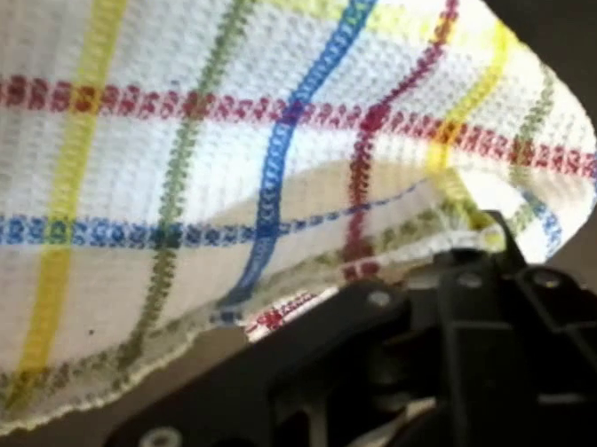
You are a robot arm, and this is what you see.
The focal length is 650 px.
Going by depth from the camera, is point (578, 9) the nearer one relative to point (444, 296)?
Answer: no
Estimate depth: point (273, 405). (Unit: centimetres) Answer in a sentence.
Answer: Point (273, 405) sits about 9.6 cm away.
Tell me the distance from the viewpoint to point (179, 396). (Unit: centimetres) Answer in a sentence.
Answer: That's 9.8 cm.
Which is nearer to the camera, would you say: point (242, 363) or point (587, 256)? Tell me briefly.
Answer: point (242, 363)
